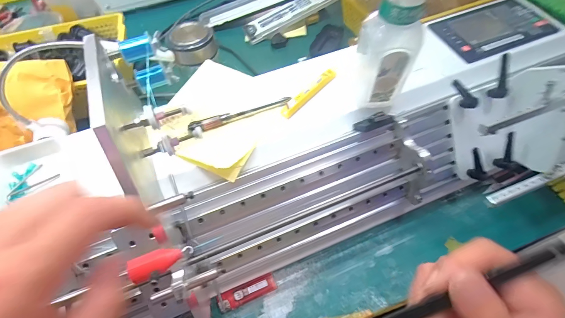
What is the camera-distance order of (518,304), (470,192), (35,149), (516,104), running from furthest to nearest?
(470,192), (516,104), (35,149), (518,304)

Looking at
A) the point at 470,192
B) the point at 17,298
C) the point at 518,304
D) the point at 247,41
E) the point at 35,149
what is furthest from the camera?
the point at 247,41

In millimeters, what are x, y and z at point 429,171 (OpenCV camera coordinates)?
(173, 15, 344)

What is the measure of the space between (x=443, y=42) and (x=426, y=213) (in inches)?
9.95

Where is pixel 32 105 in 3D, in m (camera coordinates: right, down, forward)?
(-0.409, -0.088, 0.480)

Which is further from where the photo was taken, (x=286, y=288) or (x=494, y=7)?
(x=494, y=7)

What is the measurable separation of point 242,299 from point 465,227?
325 millimetres

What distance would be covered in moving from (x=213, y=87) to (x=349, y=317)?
0.348 metres

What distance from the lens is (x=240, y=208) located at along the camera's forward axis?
0.338 m

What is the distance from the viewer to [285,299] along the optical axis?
38.3cm

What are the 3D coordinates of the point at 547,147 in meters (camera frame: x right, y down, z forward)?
(0.340, -0.015, 0.375)

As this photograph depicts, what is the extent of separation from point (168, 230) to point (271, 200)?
117mm

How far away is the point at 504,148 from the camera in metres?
0.395

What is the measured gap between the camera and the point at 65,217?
0.479 ft

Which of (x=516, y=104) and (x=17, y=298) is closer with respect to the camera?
(x=17, y=298)

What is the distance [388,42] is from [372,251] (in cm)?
27.1

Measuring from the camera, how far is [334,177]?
35.9cm

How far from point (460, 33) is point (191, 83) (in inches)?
15.67

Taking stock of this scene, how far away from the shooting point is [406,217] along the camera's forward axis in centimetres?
43.2

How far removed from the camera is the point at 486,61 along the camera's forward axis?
0.372 metres

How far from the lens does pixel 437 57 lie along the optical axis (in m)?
0.454

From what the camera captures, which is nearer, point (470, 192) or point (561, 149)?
point (561, 149)

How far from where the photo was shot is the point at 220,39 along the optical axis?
2.301 ft
